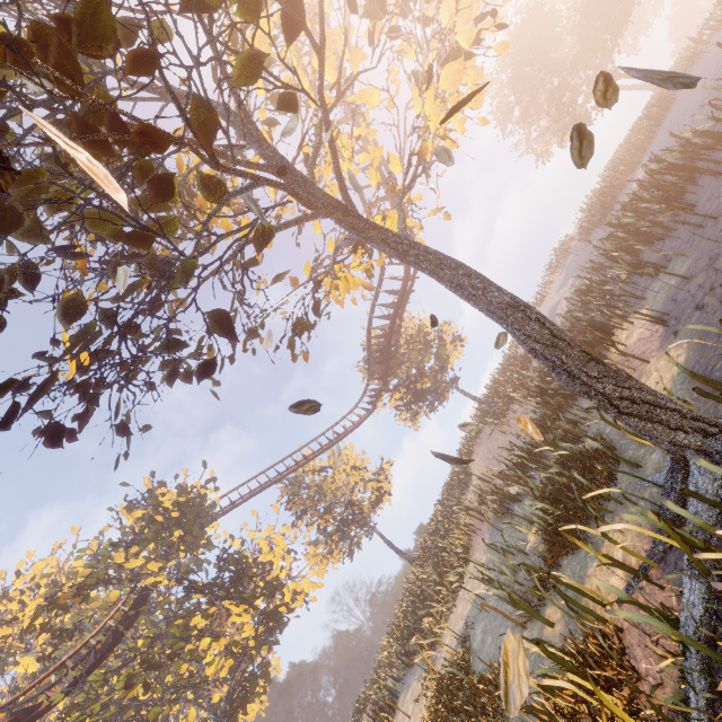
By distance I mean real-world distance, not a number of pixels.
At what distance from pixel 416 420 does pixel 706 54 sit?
2687cm

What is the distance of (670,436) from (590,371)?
1.14 meters

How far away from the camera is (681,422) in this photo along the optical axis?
4.22 meters

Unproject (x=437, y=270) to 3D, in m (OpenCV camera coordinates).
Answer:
(1.05, -1.26, 5.00)

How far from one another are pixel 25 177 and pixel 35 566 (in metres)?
46.0

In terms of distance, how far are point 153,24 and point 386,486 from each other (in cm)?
3181

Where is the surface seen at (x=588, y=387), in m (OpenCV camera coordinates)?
(2.82, 0.33, 4.48)

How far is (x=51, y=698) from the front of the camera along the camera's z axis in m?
15.0

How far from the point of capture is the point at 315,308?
25.2 ft

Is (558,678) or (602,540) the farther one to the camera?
(602,540)

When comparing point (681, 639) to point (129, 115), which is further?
point (681, 639)

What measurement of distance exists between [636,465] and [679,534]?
3.04 meters

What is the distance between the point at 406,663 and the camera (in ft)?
61.1

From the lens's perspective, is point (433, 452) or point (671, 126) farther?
point (671, 126)

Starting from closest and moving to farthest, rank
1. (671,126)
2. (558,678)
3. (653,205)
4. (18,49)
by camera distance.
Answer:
(18,49)
(558,678)
(653,205)
(671,126)

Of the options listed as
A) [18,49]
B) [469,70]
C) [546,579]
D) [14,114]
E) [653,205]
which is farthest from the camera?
[653,205]

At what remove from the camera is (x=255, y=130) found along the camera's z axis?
5.33 m

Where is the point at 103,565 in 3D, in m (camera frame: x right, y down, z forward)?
(-13.82, 10.98, 19.36)

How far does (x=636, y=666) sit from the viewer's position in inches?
169

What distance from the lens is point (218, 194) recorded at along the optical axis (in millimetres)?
4074

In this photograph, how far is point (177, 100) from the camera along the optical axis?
3.28 m

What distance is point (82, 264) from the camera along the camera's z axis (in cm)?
464

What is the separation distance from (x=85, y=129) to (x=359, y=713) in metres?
36.6
